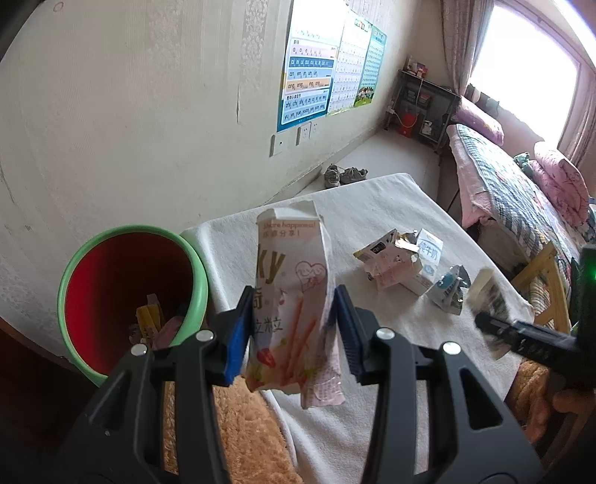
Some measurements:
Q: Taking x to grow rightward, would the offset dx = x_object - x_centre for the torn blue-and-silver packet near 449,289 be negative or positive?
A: positive
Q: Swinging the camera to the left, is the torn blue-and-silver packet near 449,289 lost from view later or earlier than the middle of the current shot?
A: earlier
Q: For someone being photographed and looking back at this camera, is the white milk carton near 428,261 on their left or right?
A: left
